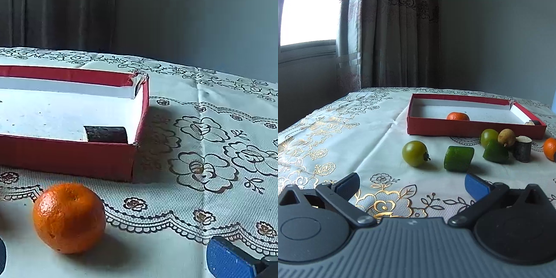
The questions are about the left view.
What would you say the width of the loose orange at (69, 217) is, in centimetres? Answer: About 4.2cm.
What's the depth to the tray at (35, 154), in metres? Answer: About 0.244m.
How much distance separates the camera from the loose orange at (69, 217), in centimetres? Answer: About 16.9cm.
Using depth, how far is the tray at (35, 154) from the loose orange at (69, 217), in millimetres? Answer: About 91mm.
